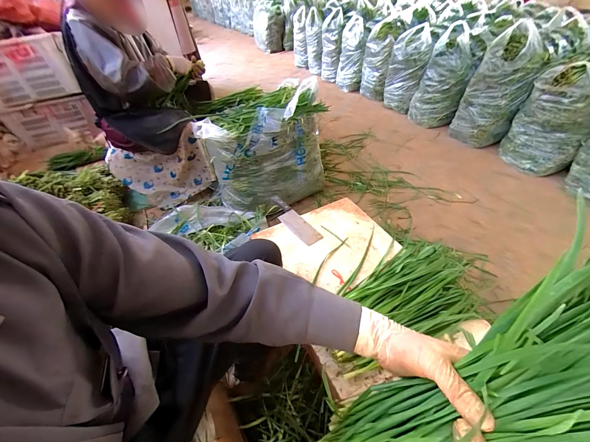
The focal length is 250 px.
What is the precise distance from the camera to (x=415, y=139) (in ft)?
6.278

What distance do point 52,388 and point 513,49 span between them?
220.7 centimetres

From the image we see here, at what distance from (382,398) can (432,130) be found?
213.9 cm

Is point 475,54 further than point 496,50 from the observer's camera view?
Yes

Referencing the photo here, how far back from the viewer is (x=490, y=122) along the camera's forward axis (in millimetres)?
1622

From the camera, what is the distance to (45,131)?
1.875m

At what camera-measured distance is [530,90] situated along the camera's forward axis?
1433 mm

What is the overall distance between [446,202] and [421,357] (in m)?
1.328

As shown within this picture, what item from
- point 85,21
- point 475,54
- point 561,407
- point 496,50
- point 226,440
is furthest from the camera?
point 475,54

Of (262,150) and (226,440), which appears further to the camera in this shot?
(262,150)

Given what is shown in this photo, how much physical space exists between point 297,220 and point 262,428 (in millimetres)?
613

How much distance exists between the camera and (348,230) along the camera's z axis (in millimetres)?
838

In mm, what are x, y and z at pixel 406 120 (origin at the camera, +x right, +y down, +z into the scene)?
(949, -855, 2143)

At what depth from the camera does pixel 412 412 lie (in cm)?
27.8

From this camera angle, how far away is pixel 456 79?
5.807 ft

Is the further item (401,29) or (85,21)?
(401,29)

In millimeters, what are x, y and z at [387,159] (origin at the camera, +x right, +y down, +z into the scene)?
(623, -414, 1696)

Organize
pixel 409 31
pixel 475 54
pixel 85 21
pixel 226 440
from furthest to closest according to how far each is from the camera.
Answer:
1. pixel 409 31
2. pixel 475 54
3. pixel 85 21
4. pixel 226 440

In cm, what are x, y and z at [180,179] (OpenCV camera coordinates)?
(-63.8, -23.0, 139.8)

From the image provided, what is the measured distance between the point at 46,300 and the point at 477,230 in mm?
1521

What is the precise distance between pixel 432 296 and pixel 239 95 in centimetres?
146.7

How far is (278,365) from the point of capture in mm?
841

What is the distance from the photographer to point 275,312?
1.123 ft
